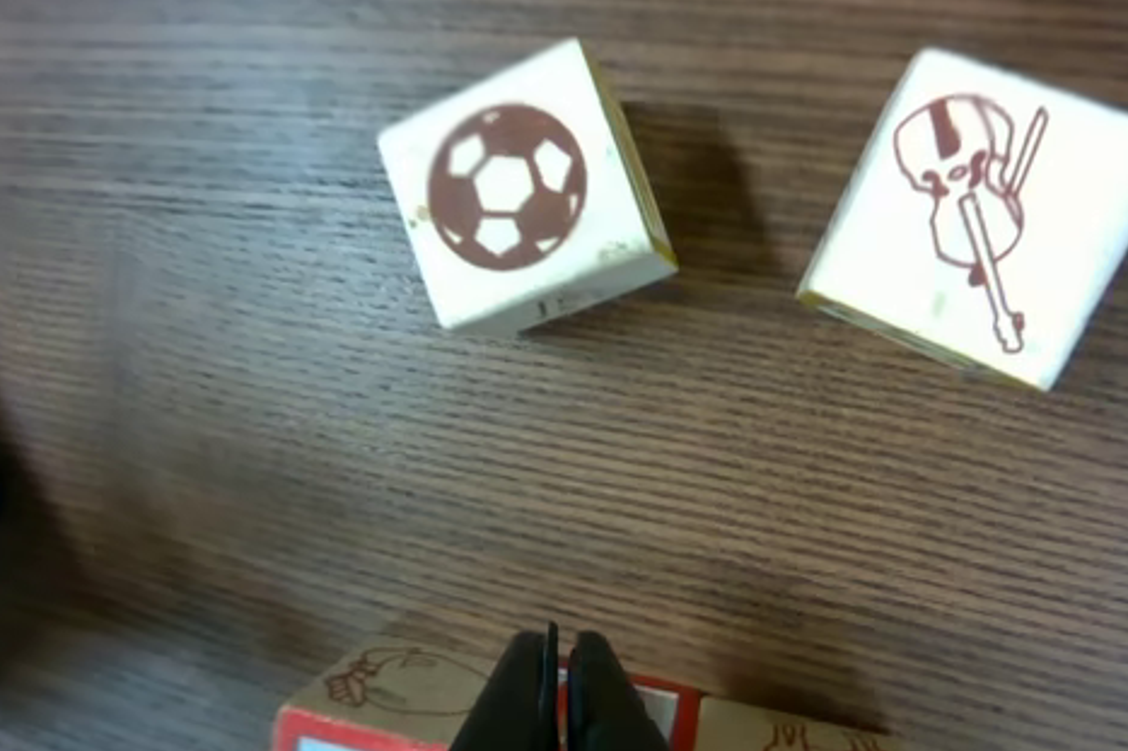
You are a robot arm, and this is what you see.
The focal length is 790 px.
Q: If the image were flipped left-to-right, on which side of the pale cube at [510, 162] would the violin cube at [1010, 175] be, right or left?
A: left
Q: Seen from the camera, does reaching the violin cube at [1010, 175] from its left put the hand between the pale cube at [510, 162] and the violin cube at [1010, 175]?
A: yes
